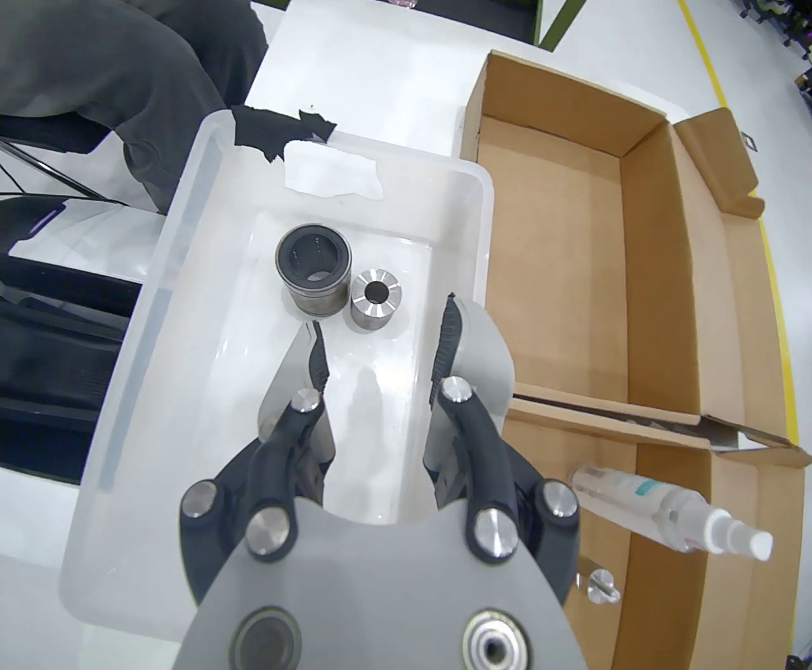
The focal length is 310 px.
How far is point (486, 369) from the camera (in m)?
0.098
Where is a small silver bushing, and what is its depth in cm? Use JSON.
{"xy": [375, 308], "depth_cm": 22.7}
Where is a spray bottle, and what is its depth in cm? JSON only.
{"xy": [660, 508], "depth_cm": 18.1}
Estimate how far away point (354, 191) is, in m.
0.246
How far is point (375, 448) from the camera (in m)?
0.254
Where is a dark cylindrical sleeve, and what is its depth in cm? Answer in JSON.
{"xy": [314, 270], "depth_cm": 25.0}
